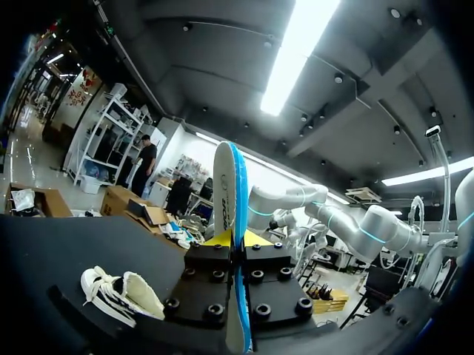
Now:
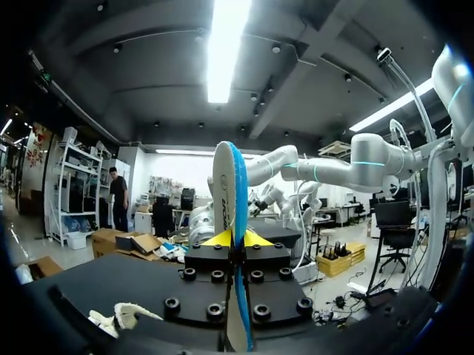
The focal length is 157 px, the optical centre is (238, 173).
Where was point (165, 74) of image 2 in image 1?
[227, 67]
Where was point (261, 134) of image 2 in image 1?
[299, 155]
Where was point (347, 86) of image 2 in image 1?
[394, 138]
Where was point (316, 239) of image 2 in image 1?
[308, 274]
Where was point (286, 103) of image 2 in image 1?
[333, 135]
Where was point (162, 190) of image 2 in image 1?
[188, 171]
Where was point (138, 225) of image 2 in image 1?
[153, 194]
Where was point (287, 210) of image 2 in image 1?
[294, 238]
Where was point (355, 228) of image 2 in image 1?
[349, 277]
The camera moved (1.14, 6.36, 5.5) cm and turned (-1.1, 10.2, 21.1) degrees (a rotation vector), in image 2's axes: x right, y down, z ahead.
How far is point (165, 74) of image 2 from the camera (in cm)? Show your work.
Match in image 1: (227, 67)
Lens distortion: too large to triangulate
Depth ≈ 239.3 cm
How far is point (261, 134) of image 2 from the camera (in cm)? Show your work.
Match in image 1: (299, 155)
Lens distortion: small
Without the rotation = (299, 155) rotated by (1.1, -10.2, -21.1) degrees = (259, 138)
Parallax in y = 138 - 134 = 4 px, too small to triangulate
Depth ≈ 486.4 cm
